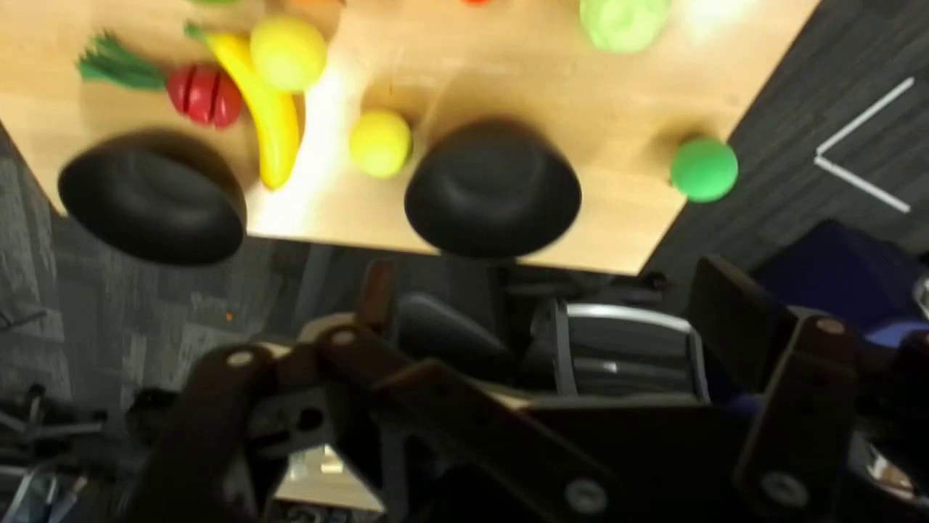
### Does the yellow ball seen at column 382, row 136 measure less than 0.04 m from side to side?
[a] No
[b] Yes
a

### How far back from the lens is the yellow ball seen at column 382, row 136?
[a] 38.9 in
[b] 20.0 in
b

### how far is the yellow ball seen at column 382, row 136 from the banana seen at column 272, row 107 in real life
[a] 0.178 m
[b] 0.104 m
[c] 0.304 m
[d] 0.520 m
b

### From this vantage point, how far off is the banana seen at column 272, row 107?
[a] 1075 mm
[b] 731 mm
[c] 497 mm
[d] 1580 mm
c

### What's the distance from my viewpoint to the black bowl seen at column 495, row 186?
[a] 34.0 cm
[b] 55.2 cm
b

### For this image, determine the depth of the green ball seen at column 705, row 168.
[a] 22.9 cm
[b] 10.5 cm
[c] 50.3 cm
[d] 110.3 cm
c

